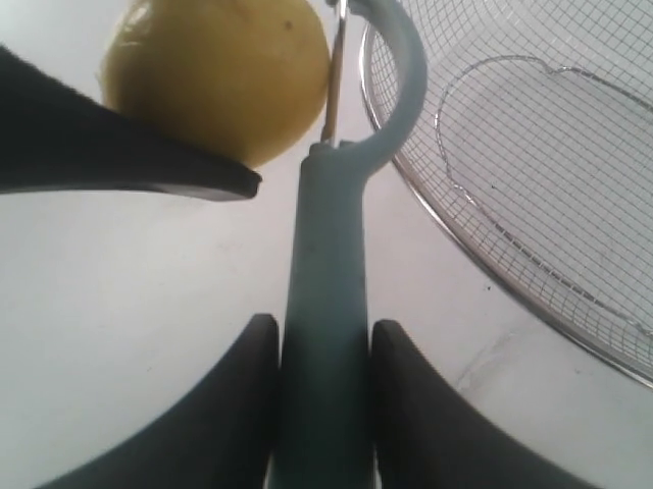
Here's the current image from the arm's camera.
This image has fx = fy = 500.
<question>what is distance of point (346, 65) to the camera</question>
<answer>About 32.6 cm</answer>
<question>Is point (102, 304) more than 20 cm from where the picture was taken?</question>
<answer>Yes</answer>
<question>From this vantage point, how far off is point (347, 62)?</question>
<answer>About 32.7 cm</answer>
<question>So how far is point (319, 216) from point (347, 62)?</question>
<answer>About 23.3 cm</answer>
<question>How far into the scene is point (304, 205), counting from the camera?</question>
<answer>About 12.1 cm</answer>
